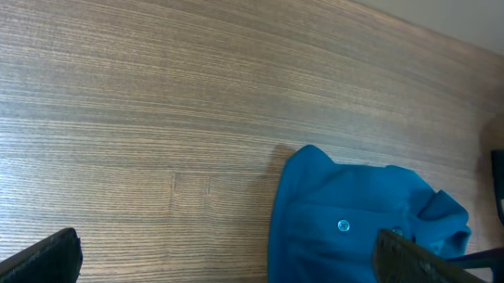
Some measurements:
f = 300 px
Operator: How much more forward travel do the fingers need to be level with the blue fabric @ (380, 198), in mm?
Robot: 193
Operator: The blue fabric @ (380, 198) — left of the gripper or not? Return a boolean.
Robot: false
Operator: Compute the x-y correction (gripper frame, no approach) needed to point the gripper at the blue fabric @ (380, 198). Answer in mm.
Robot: 165 to the right and 131 down
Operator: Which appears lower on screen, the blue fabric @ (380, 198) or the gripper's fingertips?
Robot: the gripper's fingertips
